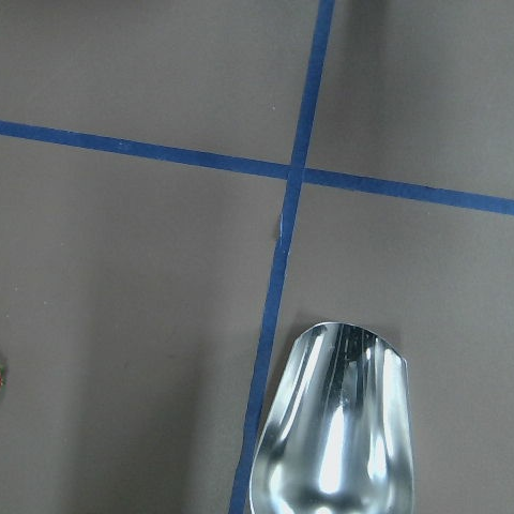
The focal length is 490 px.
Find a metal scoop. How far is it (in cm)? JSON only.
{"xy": [333, 429], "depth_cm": 31.3}
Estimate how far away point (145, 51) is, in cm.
34.3
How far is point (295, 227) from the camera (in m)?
0.33
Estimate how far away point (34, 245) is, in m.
0.35
